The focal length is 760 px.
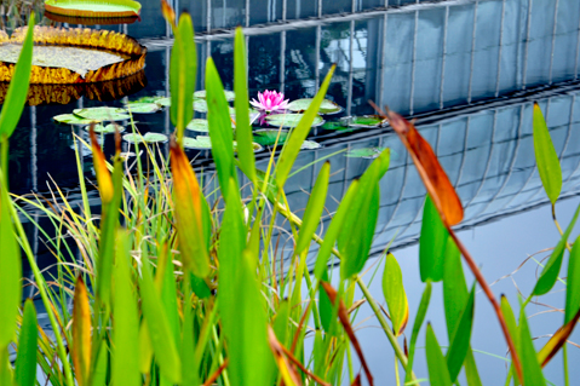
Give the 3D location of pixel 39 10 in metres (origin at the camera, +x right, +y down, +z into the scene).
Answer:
(-1.74, -1.27, 5.24)

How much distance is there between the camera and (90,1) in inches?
224

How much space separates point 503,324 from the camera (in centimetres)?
51

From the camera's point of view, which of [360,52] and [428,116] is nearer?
[428,116]

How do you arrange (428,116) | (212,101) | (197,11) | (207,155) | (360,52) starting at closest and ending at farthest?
1. (212,101)
2. (207,155)
3. (428,116)
4. (360,52)
5. (197,11)

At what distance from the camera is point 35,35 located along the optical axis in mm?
4444

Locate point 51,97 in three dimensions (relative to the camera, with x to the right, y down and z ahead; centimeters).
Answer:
(-120, -48, 379)

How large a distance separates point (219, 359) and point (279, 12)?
19.3 ft

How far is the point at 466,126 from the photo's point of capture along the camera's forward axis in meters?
3.81

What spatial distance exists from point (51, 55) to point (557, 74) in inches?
120

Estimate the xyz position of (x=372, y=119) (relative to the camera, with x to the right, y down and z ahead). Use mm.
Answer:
(391, -351, 3639)

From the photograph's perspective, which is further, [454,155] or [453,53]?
[453,53]

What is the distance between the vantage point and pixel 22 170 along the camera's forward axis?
9.49 feet

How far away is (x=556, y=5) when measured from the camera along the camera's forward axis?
6553mm

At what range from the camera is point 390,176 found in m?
3.12

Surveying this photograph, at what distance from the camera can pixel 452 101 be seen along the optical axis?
4182 mm

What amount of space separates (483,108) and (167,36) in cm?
244

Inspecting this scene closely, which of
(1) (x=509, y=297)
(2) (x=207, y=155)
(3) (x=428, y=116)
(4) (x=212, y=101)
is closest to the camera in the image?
(4) (x=212, y=101)

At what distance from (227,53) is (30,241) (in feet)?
9.61

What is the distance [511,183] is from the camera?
3029mm

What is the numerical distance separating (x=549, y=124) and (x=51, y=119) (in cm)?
245

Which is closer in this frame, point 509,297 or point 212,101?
point 212,101

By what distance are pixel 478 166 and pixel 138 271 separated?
2.41 meters
